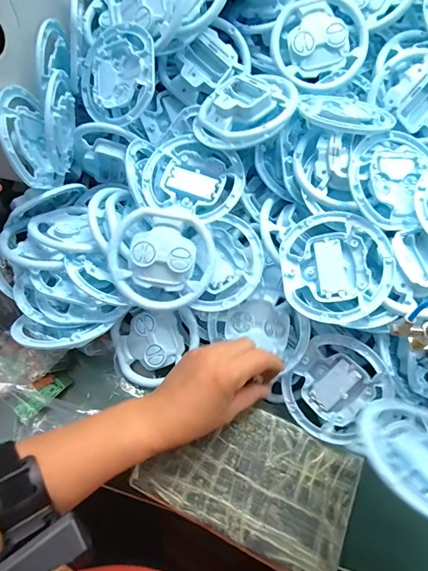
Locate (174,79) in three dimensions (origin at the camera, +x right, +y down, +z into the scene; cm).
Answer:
(-4.6, -23.8, 43.0)

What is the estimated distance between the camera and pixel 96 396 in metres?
0.413

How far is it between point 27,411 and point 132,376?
11.1 centimetres

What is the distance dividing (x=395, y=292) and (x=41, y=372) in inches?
14.81

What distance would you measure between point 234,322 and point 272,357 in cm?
6.7

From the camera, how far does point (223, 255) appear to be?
39.8 cm

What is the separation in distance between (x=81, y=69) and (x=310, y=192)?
0.292 m

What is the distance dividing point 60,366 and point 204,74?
0.369 meters

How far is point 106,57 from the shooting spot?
41.3cm

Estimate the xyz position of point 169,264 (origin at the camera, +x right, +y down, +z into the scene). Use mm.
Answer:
(-44, -21, 366)

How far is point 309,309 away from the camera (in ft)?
1.154

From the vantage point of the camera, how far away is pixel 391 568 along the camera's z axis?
347 millimetres

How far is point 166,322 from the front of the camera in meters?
0.413

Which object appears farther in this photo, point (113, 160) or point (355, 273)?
point (113, 160)

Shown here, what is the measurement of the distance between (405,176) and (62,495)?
1.375 feet

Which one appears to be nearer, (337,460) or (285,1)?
(337,460)

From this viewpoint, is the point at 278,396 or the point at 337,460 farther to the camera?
the point at 278,396

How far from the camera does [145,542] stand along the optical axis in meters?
0.547

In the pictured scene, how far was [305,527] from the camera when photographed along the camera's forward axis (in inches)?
13.55

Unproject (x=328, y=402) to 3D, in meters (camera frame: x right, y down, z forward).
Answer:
(0.116, 0.119, 0.378)

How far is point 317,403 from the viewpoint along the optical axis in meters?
0.383
